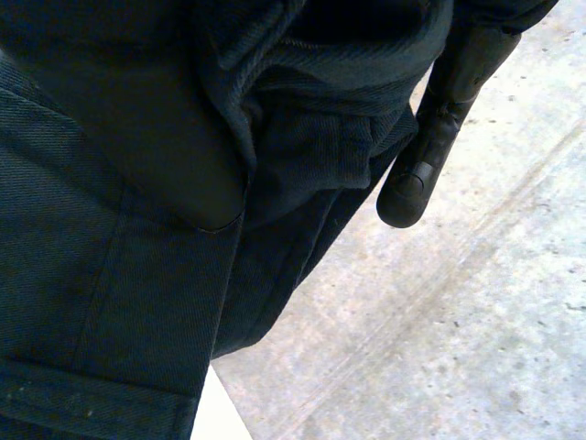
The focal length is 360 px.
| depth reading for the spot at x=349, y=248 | 0.766m |
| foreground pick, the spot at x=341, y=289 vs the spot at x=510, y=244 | The spot at x=510, y=244 |
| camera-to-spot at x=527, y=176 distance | 0.666m |
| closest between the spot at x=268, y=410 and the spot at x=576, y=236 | The spot at x=576, y=236 |
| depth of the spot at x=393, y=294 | 0.687m |
